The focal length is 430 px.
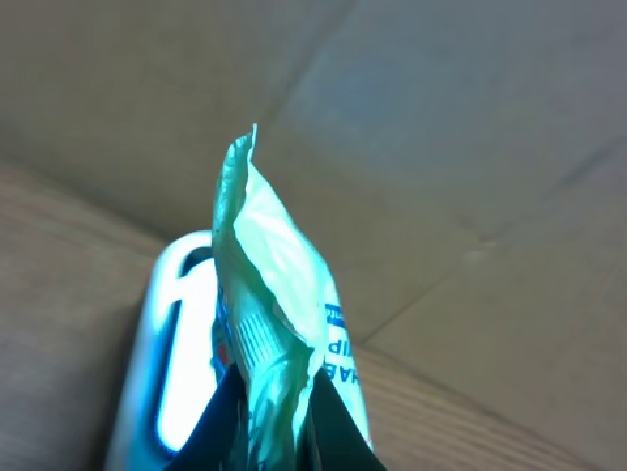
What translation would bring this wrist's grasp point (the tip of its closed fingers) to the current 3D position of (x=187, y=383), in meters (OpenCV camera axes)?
(-0.038, 0.019, 0.055)

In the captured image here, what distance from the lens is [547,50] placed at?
18.6cm

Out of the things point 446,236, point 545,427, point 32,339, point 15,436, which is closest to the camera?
point 15,436

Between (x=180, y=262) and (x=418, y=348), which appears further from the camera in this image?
(x=418, y=348)

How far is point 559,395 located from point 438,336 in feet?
0.36

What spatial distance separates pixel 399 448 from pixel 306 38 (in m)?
0.25

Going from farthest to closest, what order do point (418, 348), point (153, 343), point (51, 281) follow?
1. point (418, 348)
2. point (51, 281)
3. point (153, 343)

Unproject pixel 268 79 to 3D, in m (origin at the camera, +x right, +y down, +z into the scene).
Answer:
(-0.023, -0.079, 0.212)

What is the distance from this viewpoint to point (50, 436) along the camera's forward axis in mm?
177

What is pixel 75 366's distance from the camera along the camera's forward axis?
19.9cm

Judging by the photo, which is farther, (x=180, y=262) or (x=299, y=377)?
(x=180, y=262)

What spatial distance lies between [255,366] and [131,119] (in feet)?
0.68

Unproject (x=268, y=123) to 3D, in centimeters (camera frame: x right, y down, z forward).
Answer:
(-2.5, -6.0, 22.8)

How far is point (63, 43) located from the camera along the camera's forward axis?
0.711 feet

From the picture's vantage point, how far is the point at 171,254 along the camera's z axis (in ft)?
0.54

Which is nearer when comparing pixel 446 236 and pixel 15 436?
pixel 15 436

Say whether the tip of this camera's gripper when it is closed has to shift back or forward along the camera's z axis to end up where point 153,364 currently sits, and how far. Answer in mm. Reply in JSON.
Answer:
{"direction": "forward", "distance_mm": 52}

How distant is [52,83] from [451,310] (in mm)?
288

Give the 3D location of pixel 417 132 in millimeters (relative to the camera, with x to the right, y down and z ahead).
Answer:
(52, -52, 219)

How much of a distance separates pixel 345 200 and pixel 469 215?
0.07m

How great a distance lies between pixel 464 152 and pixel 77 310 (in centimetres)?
21.9

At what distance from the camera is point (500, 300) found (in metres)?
0.28

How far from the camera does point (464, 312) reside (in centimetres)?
29.5

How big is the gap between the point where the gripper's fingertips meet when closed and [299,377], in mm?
19

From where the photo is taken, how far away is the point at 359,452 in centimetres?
6.0

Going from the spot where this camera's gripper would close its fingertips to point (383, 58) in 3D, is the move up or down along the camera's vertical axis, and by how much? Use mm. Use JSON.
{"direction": "up", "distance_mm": 117}

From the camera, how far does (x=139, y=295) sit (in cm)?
24.2
